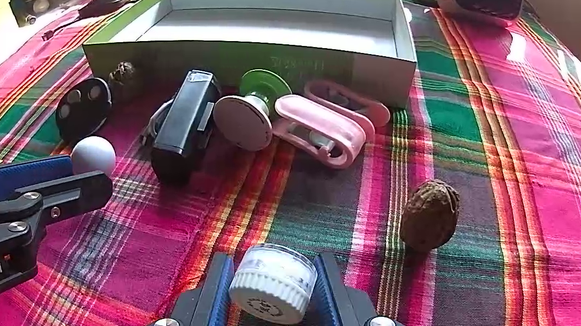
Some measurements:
Does the small white-lidded jar fit in 60 mm of space side to side? (yes/no) yes
If you measured straight from the cardboard box at (303, 30) to the white ball at (92, 154) with a ruler, what would you get? No need to be exact. 205 mm
